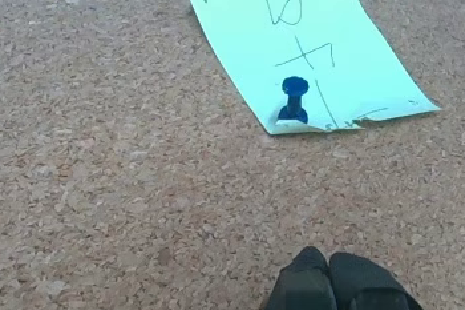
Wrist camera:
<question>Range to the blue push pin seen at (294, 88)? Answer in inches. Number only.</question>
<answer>5.0</answer>
